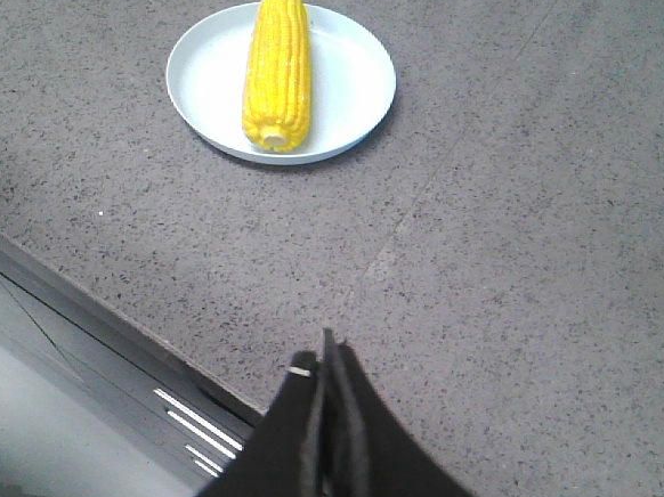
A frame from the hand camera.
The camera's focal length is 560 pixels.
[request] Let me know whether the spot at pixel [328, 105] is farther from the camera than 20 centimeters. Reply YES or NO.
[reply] YES.
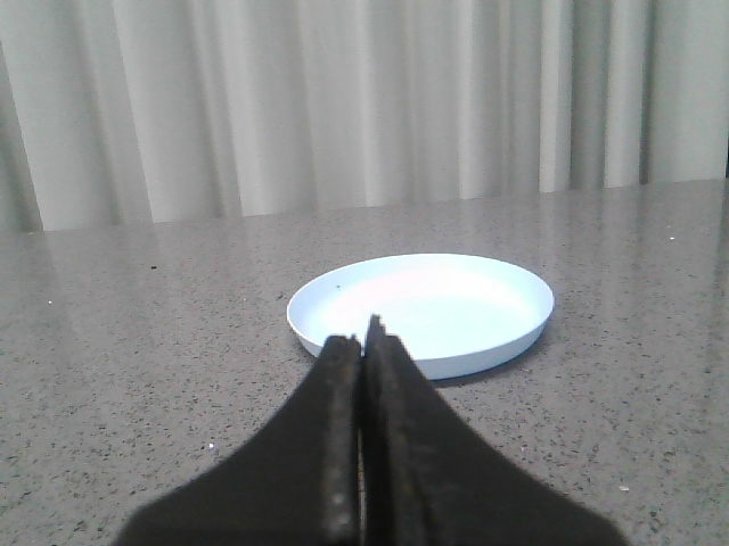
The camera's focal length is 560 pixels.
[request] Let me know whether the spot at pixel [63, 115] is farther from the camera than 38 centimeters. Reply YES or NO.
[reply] YES.
